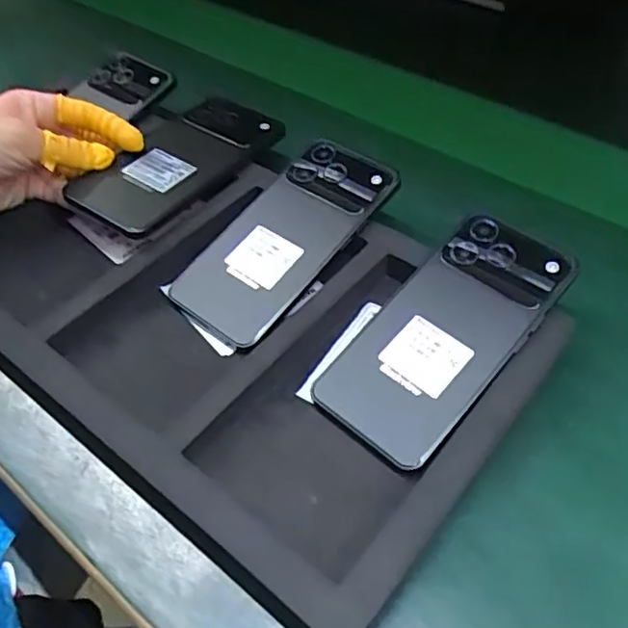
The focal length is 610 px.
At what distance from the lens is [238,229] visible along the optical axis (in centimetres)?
41.5

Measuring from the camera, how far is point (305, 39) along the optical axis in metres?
0.66

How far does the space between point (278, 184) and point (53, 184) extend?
0.504 ft

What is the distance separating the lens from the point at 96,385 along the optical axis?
33.4 cm

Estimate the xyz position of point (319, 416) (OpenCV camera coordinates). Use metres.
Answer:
(0.003, 0.057, 0.341)

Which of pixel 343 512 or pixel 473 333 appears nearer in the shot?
pixel 343 512

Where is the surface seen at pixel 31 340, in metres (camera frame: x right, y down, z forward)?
(-0.163, 0.015, 0.353)

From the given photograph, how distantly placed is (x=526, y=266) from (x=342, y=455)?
151mm

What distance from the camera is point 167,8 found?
30.41 inches

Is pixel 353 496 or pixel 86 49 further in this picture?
pixel 86 49

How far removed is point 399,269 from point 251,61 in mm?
444

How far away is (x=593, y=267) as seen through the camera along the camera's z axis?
1.304 ft

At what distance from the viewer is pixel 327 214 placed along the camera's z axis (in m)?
0.40

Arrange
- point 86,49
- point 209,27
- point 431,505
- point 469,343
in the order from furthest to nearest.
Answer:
point 209,27
point 86,49
point 469,343
point 431,505

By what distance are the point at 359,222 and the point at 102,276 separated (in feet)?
0.58

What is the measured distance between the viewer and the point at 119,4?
0.81 metres

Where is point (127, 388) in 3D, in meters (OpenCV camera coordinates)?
(-0.102, 0.041, 0.337)

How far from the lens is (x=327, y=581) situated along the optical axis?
0.26 meters

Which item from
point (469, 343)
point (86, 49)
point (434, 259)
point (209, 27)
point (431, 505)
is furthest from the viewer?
point (209, 27)

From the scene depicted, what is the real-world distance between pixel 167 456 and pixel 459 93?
42.7cm

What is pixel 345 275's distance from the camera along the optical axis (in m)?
0.40

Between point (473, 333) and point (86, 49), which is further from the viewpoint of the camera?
point (86, 49)

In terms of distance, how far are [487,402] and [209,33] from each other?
614 mm
